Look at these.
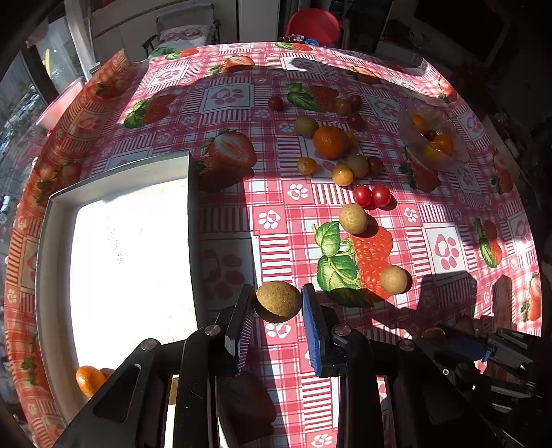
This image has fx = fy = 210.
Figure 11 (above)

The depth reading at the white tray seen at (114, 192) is 18.5 cm.
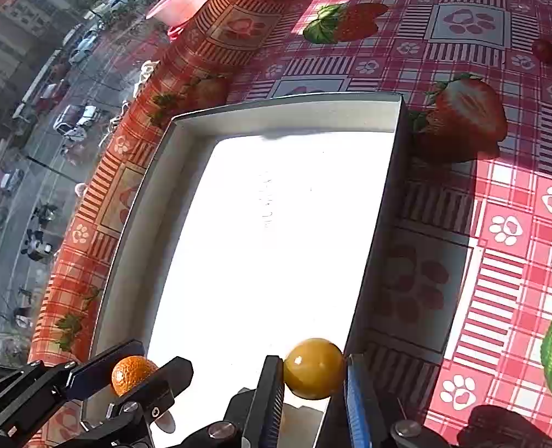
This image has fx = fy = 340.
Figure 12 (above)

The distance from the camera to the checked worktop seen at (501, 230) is 15.9 cm.
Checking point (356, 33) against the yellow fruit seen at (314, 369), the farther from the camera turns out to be point (356, 33).
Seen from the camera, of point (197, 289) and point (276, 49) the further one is point (276, 49).
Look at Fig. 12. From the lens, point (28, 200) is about 247.2 cm away.
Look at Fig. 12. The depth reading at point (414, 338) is 16.2 cm.
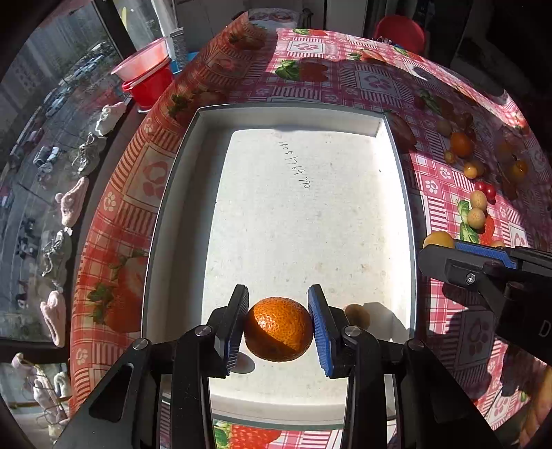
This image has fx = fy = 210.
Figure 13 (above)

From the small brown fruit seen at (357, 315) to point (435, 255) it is 8.2 cm.
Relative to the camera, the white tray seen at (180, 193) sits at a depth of 18.4 cm.
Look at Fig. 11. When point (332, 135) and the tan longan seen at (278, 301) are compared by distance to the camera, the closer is the tan longan seen at (278, 301).
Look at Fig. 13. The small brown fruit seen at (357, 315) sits 15.3 cm from the camera.
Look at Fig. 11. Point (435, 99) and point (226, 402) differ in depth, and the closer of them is point (226, 402).
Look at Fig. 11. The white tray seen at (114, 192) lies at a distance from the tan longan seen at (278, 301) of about 21.7 cm.
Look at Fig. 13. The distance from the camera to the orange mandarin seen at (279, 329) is 9.2 cm.
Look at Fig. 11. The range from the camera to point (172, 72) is 28.4 cm.
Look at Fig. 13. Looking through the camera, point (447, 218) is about 18.4 cm away.
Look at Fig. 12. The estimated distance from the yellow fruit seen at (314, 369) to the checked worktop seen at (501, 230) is 13.4 cm.
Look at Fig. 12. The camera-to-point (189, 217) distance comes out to 27.9 cm.
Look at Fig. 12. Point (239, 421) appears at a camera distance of 8.0 cm.
